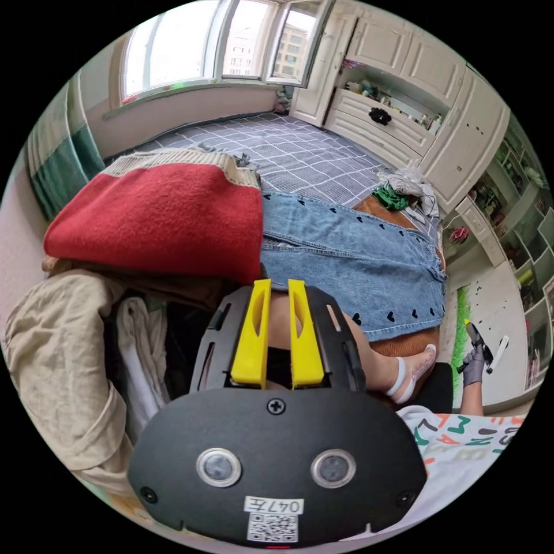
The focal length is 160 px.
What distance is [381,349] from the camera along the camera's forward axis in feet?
2.200

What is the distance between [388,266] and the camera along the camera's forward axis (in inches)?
35.10

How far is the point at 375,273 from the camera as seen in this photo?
873 millimetres
